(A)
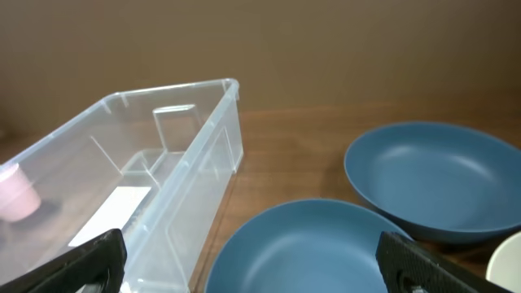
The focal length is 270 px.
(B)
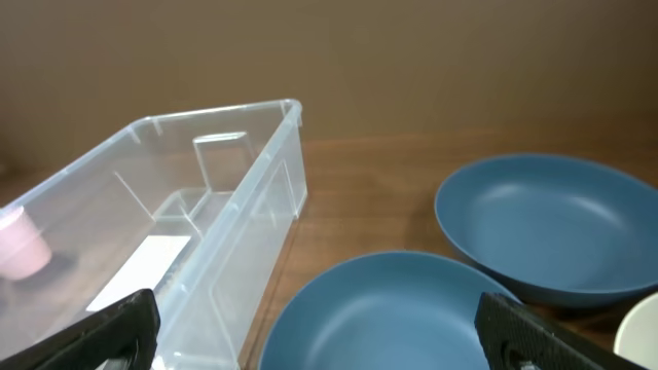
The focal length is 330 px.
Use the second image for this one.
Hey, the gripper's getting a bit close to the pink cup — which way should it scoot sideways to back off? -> right
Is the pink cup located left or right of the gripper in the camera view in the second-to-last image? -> left
